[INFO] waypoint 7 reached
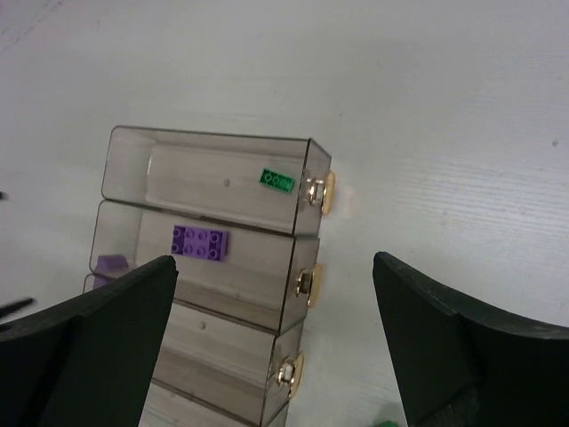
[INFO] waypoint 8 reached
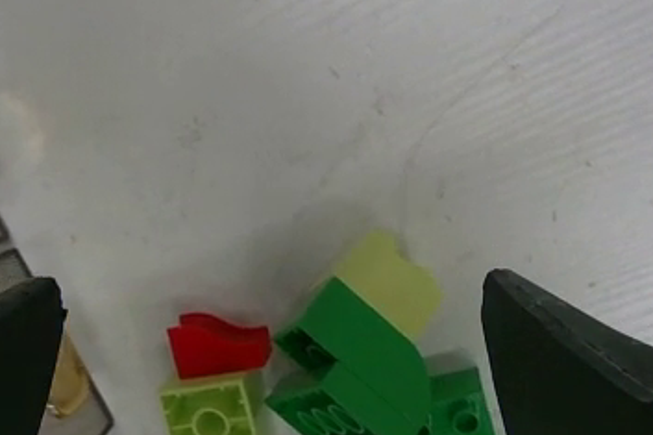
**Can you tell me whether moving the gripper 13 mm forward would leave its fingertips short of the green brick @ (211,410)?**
Yes.

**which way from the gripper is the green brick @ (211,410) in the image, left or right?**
Left.

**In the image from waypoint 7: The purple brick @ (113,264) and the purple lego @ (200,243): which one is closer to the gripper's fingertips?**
The purple lego.

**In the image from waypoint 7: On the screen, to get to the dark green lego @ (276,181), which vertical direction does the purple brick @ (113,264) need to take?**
Up.

